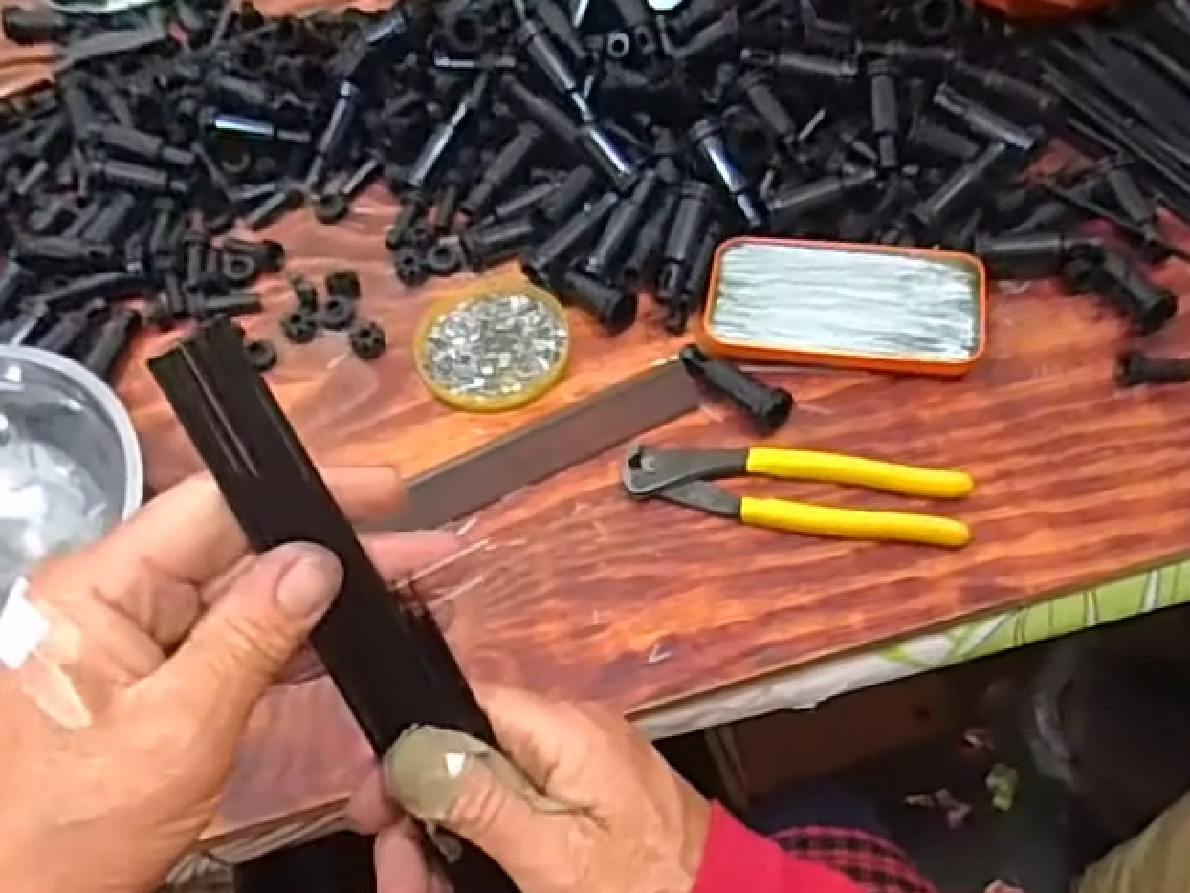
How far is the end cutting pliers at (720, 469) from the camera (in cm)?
52.3
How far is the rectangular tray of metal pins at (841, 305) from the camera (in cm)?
57.5
